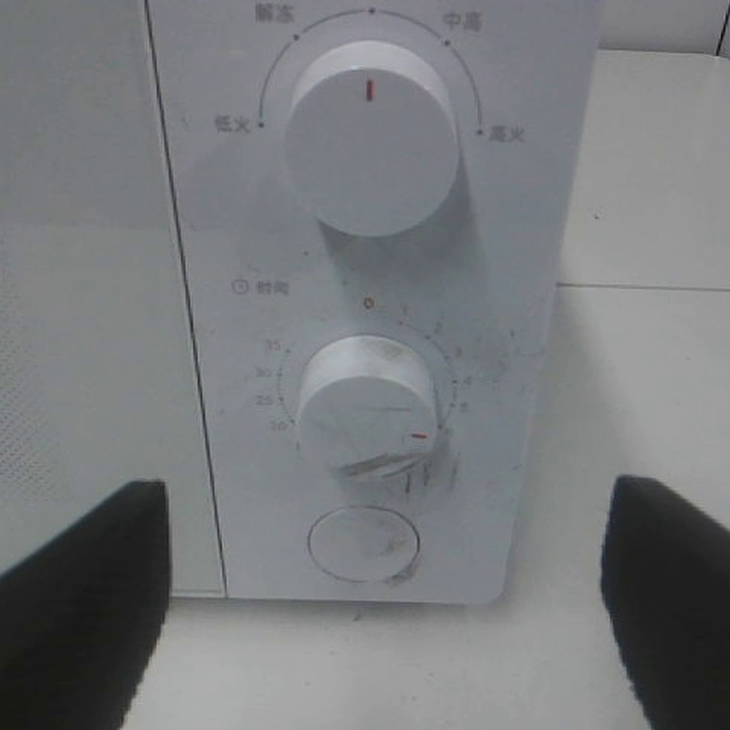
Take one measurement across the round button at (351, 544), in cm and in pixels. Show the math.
Real size ≈ 3.5 cm
Endpoints: (309, 544), (418, 544)
Size in the image = 418 - 309 = 109 px
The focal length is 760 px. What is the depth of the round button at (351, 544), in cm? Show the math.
Distance from the camera = focal length × real size / size in the image = 760 × 3.5 / 109 = 24.4 cm
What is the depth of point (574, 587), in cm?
29.2
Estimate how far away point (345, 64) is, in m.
0.150
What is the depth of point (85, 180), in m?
0.178
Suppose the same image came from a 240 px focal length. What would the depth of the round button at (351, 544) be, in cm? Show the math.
Distance from the camera = focal length × real size / size in the image = 240 × 3.5 / 109 = 7.7 cm
